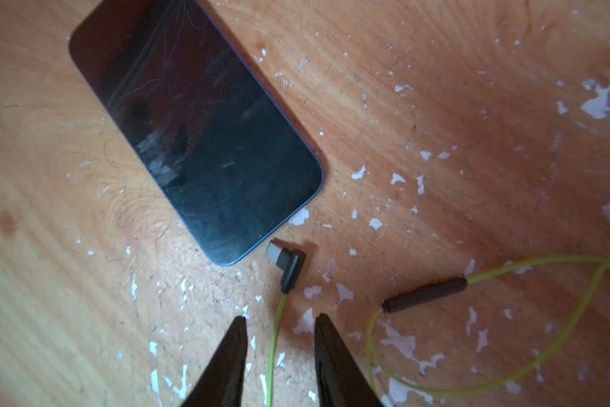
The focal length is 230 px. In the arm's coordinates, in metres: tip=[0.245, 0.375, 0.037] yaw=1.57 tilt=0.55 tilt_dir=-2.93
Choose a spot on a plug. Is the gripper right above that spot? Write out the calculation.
Plug: at (289, 259)
Spot straight below the gripper: (288, 309)
Offset right in the picture: about 0.000 m
Offset up in the picture: about 0.023 m
Picture right, in the arm's axes = (cos(yaw), sin(yaw)) = (cos(1.57), sin(1.57)) = (0.001, 1.000)
Picture up, in the arm's axes = (-sin(yaw), cos(yaw)) = (-1.000, 0.001)
Move = offset right * picture right + offset up * picture up = 0.000 * (0.001, 1.000) + 0.023 * (-1.000, 0.001) = (-0.023, 0.000) m
Target = tip + move = (0.245, 0.375) + (-0.023, 0.000) = (0.222, 0.375) m
Length of the move = sqrt((-0.023)^2 + 0.000^2) = 0.023 m
Lined up (within 0.02 m)? 0.023 >= 0.02, so no
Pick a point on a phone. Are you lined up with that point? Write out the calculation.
Phone: at (230, 162)
Spot straight below the gripper: (288, 309)
Offset right in the picture: about -0.030 m
Offset up in the picture: about 0.068 m
Picture right, in the arm's axes = (cos(yaw), sin(yaw)) = (cos(1.57), sin(1.57)) = (0.001, 1.000)
Picture up, in the arm's axes = (-sin(yaw), cos(yaw)) = (-1.000, 0.001)
Move = offset right * picture right + offset up * picture up = -0.030 * (0.001, 1.000) + 0.068 * (-1.000, 0.001) = (-0.068, -0.030) m
Target = tip + move = (0.245, 0.375) + (-0.068, -0.030) = (0.177, 0.345) m
Length of the move = sqrt((-0.068)^2 + (-0.030)^2) = 0.074 m
Lined up (within 0.02 m)? 0.074 >= 0.02, so no
